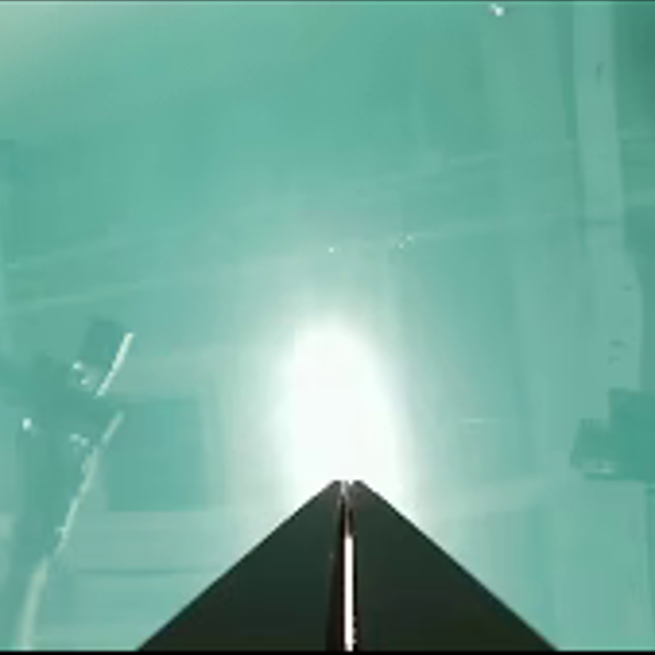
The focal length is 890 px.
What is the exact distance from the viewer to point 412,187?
385 millimetres

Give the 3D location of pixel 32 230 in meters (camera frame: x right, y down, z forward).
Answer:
(-0.152, -0.050, 0.456)

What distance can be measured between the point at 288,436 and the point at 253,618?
0.295 metres

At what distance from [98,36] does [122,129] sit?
0.049 meters

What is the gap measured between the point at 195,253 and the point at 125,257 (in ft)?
0.128

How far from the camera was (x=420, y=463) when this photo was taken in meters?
0.384

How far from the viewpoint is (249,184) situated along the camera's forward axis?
412 mm

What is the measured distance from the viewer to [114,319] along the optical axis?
43.7 cm

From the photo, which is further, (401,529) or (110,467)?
(110,467)

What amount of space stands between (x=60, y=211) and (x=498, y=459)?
24.9 cm

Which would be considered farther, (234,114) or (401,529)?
(234,114)

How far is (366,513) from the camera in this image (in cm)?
14.9

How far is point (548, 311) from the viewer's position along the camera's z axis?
0.367 m

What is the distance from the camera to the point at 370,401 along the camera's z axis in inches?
15.38

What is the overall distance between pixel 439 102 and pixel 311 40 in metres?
0.067

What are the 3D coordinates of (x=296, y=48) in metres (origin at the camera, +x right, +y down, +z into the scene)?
(-0.014, -0.126, 0.408)

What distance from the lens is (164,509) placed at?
16.72 inches

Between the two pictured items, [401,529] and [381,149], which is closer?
[401,529]

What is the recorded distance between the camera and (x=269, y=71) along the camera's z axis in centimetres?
41.3

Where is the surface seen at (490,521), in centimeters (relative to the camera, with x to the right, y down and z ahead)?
(6.9, 8.2, 37.3)

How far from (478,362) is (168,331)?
149 millimetres
